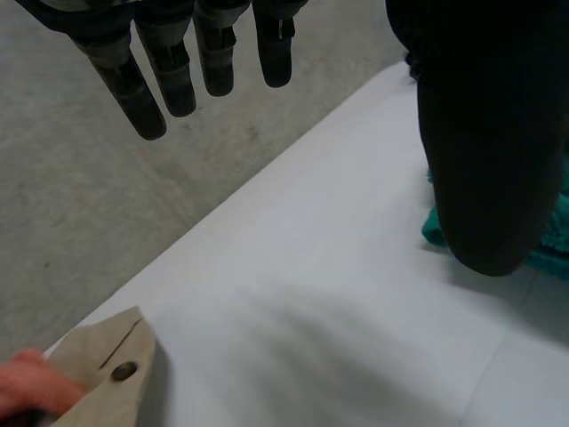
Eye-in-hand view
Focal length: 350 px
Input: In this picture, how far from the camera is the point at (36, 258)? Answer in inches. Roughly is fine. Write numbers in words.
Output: twenty inches
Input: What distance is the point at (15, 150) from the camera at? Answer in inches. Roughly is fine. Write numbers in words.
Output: nineteen inches
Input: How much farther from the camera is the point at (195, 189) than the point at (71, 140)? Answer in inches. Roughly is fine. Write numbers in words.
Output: five inches
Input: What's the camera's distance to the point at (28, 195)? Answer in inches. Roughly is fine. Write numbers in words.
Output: twenty inches
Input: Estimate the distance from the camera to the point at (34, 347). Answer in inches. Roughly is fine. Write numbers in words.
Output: twenty inches
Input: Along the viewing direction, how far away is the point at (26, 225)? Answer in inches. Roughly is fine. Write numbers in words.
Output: twenty inches
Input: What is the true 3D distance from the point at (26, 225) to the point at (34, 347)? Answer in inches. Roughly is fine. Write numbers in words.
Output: seven inches
